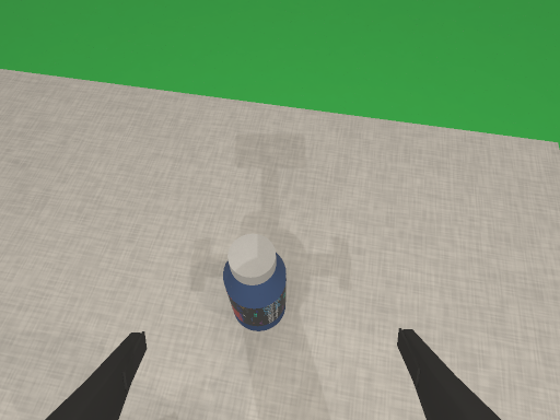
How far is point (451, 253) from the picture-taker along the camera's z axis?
35.8cm

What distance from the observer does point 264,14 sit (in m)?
1.802

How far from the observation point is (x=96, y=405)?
11.9 centimetres

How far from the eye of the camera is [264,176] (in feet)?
1.321

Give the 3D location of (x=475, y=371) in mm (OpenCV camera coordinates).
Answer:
(148, 122, 307)

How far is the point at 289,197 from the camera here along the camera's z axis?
0.390m

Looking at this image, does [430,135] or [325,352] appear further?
[430,135]

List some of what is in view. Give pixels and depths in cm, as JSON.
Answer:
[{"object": "bottle", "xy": [255, 282], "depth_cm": 25.2}]

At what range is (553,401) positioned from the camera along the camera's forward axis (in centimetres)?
29.6

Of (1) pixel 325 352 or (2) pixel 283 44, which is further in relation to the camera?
(2) pixel 283 44

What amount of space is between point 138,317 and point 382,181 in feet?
0.837

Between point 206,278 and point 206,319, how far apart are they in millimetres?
36

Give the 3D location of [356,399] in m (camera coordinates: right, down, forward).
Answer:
(0.056, 0.139, 0.297)

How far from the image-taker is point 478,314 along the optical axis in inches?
12.97

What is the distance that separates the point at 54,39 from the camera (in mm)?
1718

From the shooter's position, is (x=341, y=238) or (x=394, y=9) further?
(x=394, y=9)

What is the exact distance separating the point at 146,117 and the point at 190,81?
121.9 cm

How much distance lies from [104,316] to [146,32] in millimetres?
1704
